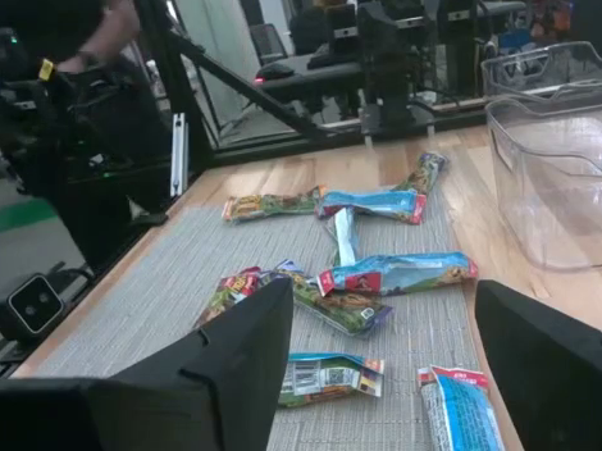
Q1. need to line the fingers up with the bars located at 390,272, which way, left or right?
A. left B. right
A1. B. right

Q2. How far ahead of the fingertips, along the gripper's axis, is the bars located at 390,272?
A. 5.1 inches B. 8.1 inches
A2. B. 8.1 inches

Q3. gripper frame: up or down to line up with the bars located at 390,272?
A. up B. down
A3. B. down

